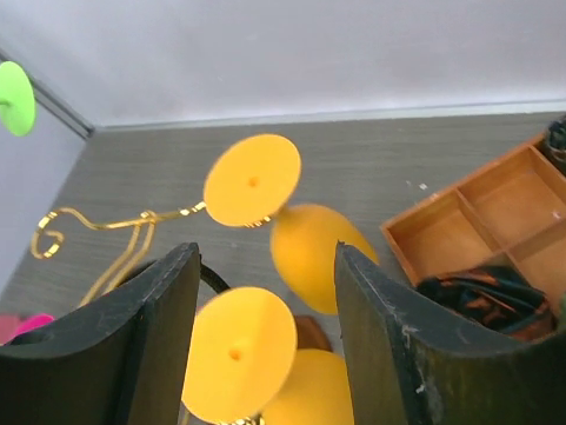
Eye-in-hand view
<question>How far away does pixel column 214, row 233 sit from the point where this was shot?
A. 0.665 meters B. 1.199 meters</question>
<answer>A. 0.665 meters</answer>
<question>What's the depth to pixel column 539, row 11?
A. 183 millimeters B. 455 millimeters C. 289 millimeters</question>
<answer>B. 455 millimeters</answer>
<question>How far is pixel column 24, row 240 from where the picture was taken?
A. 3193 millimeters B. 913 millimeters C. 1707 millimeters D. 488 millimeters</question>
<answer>B. 913 millimeters</answer>
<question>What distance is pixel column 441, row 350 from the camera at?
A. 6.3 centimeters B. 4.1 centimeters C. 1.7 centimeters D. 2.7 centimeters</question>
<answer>A. 6.3 centimeters</answer>
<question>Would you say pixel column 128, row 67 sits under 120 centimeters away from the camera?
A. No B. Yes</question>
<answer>B. Yes</answer>
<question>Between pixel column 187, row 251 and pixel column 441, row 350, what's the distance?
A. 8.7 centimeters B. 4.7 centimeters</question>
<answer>A. 8.7 centimeters</answer>
